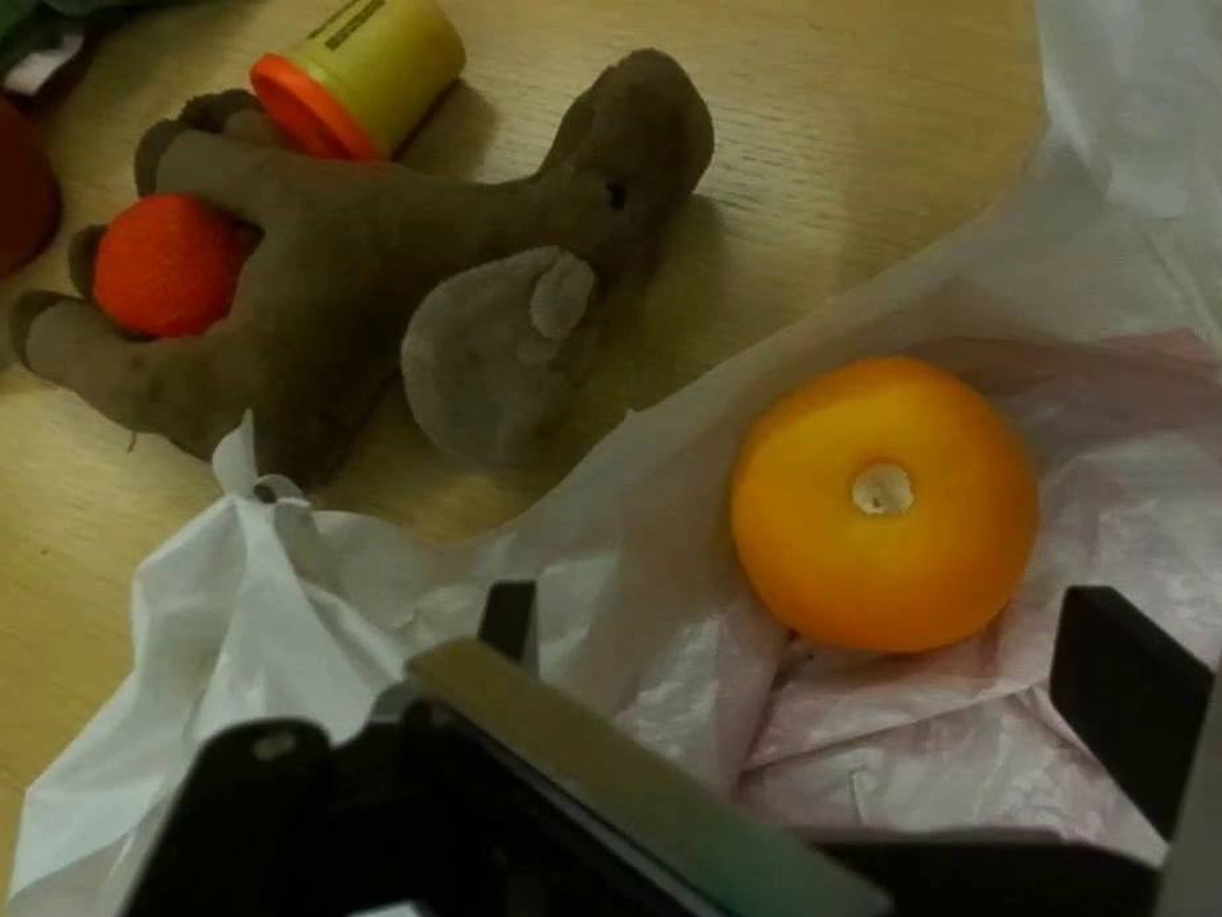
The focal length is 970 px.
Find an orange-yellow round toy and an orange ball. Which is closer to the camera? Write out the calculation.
Orange-yellow round toy: at (885, 517), depth ≈ 22.8 cm
Orange ball: at (169, 253), depth ≈ 28.0 cm
Depths: 22.8 < 28.0
Answer: orange-yellow round toy
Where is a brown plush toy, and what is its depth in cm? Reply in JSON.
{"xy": [457, 266], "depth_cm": 26.5}
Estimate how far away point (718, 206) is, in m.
0.313
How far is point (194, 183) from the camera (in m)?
0.292
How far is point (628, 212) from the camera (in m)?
0.263
